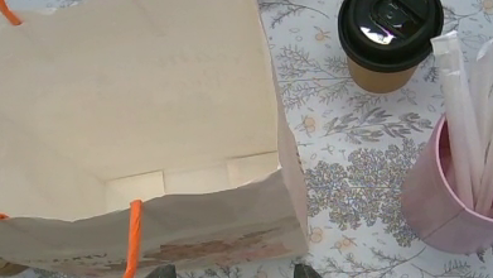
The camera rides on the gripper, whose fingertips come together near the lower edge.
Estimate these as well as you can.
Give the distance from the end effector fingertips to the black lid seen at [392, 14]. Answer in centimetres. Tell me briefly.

Close to 34.9 centimeters.

